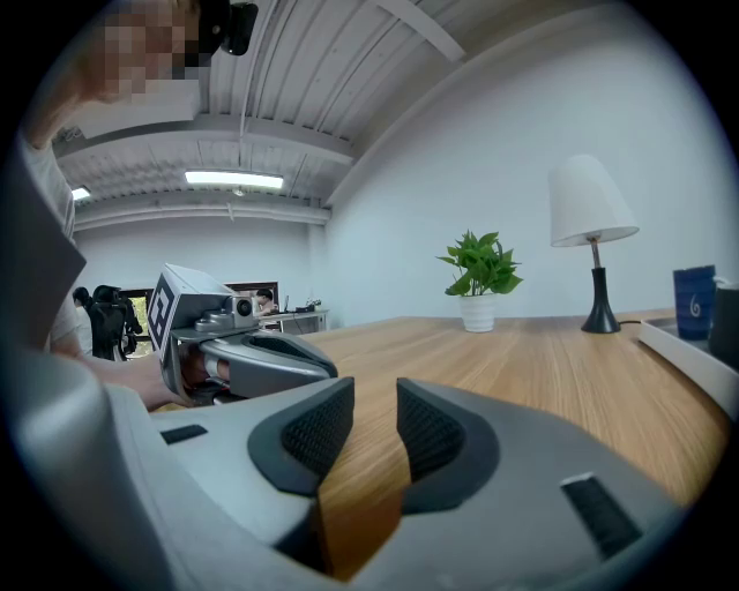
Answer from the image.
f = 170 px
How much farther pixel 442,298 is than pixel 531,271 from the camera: 0.48 m.
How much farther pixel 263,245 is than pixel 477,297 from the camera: 2.25 m.
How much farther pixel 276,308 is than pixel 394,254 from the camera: 1.14 m.
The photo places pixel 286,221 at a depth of 2.89 m.
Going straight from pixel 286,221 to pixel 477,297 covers 3.35 m.
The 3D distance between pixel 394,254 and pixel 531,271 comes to 1.12 m.
